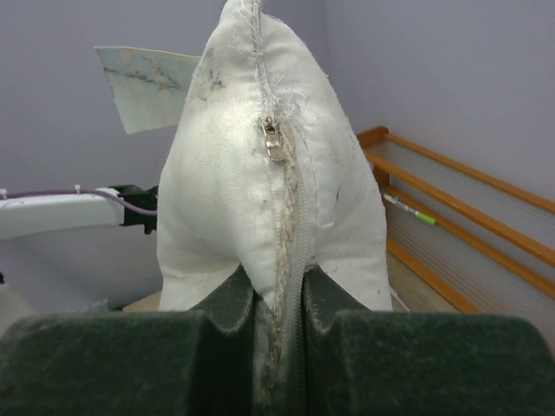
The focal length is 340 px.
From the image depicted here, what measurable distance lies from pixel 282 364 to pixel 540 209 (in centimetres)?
54.6

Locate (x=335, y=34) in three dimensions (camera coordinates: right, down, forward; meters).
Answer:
(0.122, -0.418, 0.791)

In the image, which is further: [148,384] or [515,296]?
[515,296]

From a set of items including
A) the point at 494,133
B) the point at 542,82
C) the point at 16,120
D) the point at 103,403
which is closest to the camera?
the point at 103,403

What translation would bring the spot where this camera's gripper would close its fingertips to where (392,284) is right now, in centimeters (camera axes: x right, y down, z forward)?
(24.9, 14.8, 62.3)

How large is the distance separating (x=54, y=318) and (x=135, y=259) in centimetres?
92.1

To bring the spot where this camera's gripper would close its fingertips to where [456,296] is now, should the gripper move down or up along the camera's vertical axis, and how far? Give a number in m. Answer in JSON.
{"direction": "down", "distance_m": 0.119}

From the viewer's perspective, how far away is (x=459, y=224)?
25.84 inches

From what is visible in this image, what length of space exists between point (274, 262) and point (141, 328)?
0.205 feet

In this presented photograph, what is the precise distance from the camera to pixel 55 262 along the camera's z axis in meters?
0.795

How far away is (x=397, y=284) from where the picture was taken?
76.9 centimetres

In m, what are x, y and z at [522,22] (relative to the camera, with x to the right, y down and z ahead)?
(0.307, -0.245, 0.432)

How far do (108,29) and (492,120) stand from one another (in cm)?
68.8

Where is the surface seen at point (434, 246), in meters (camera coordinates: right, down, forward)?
(0.321, 0.072, 0.722)

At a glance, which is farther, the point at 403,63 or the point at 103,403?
the point at 403,63

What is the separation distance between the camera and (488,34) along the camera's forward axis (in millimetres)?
475

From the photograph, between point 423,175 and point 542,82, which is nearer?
point 542,82

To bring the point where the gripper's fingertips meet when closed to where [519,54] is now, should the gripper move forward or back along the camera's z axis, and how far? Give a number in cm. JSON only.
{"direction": "forward", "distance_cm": 29.8}

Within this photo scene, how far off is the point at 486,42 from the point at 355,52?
32.5 centimetres

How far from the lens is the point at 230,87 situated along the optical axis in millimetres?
116

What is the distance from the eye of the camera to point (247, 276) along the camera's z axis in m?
0.102

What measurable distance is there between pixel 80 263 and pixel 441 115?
0.859 meters

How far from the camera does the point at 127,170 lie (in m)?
0.765

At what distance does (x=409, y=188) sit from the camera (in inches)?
29.94

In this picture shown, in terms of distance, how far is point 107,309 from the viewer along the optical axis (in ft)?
2.945

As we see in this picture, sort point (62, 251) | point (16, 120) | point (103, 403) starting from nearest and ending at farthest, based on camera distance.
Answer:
point (103, 403), point (16, 120), point (62, 251)

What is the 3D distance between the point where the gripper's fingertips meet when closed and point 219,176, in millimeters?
53
